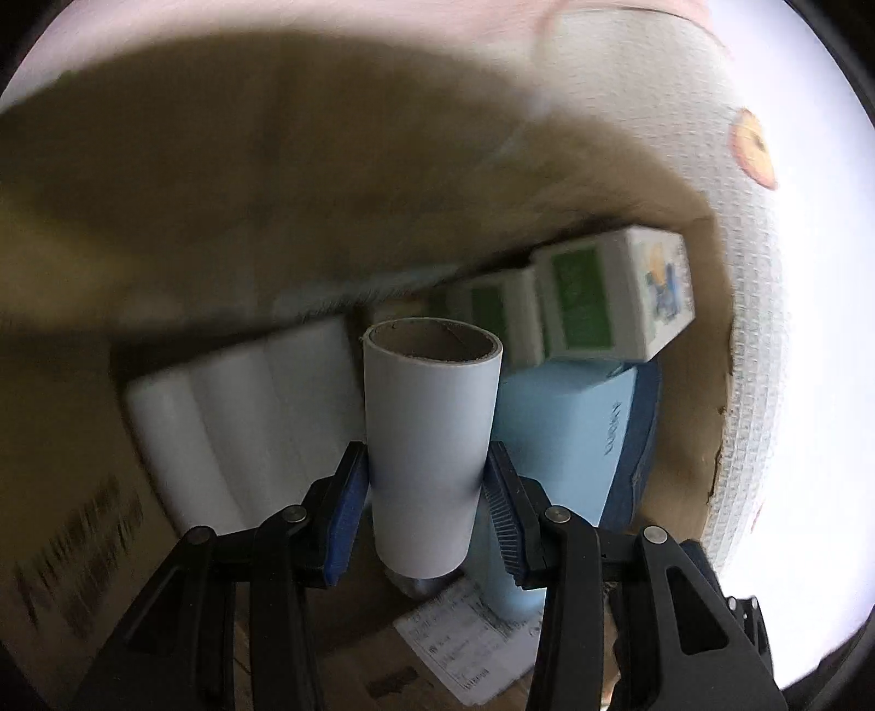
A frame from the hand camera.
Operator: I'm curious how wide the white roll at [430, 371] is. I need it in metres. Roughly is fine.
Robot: 0.04
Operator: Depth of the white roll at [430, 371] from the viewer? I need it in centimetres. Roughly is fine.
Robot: 8
